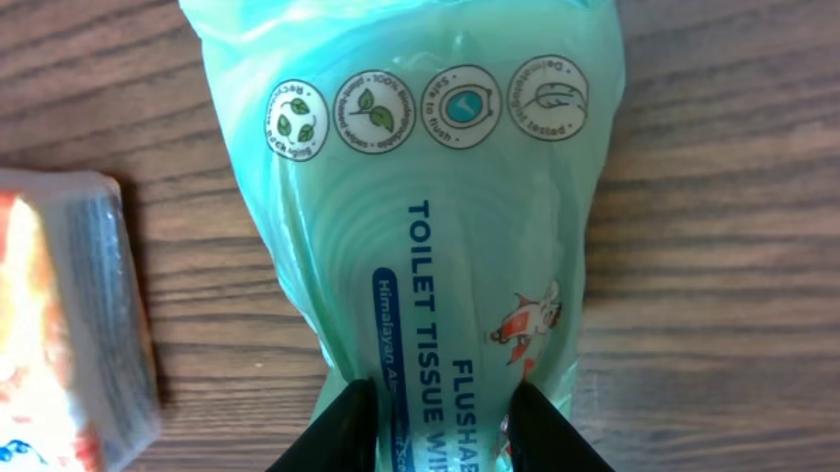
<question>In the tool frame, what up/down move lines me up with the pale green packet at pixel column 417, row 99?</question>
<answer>60 millimetres up</answer>
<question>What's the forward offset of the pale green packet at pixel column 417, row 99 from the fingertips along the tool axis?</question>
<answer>13 millimetres</answer>
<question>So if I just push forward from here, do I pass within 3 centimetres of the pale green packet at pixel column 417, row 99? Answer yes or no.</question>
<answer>no</answer>
